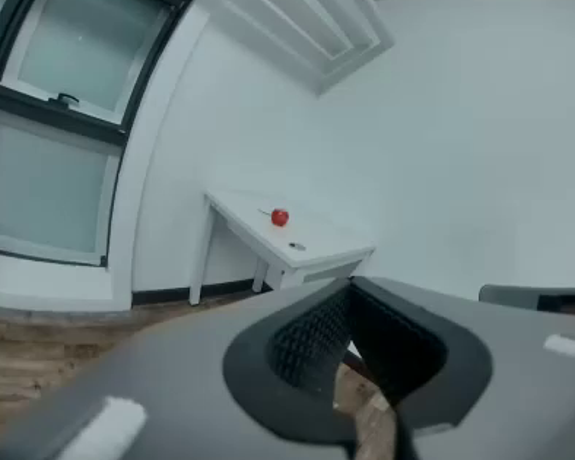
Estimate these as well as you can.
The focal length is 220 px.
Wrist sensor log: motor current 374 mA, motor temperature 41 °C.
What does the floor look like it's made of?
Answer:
The floor looks like it's made of brown wood or wood-effect planks.
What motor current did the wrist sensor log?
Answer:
374 mA
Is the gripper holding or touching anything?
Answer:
No, the gripper doesn't appear to be holding anything.
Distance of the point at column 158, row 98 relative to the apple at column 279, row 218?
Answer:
77.2 centimetres
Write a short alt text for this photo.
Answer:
Gripper view of a white room's corner table
